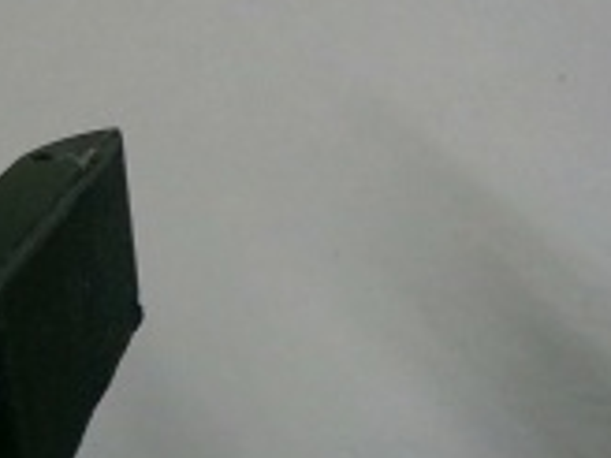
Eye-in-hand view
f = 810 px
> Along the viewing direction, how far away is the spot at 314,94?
183 mm
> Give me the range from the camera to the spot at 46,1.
222 mm
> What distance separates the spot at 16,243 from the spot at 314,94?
115 mm
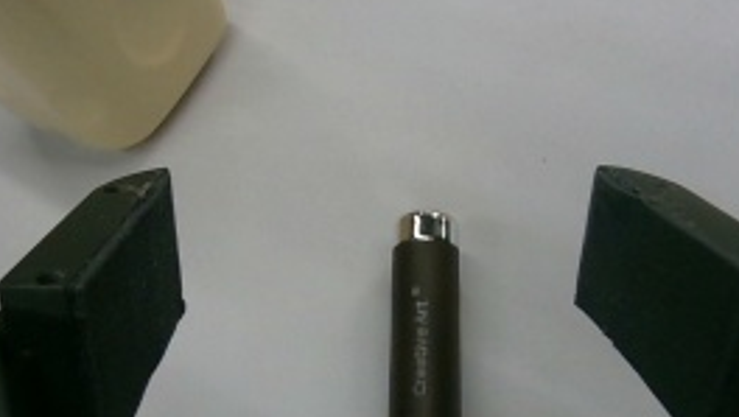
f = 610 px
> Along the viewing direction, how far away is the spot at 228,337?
190 mm
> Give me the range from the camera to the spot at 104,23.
191 mm
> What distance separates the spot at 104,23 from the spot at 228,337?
107 mm
